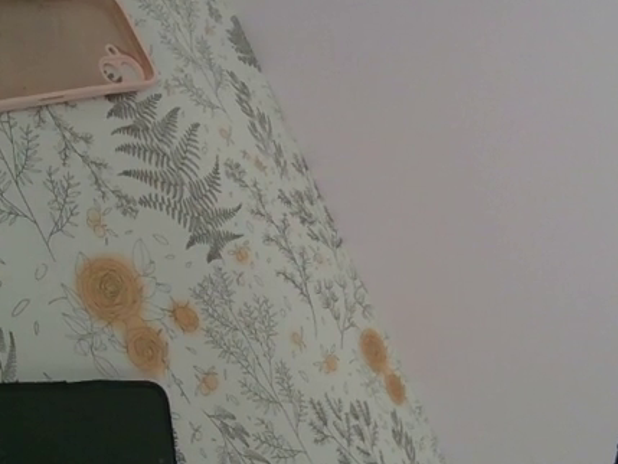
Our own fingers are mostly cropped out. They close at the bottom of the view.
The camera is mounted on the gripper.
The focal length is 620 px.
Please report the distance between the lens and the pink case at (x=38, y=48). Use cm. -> approximately 39.1 cm
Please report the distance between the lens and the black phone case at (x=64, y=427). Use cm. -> approximately 30.8 cm
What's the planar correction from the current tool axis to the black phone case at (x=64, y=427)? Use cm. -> left: 12.6 cm, down: 14.4 cm
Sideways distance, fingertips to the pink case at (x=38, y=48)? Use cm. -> left: 17.9 cm
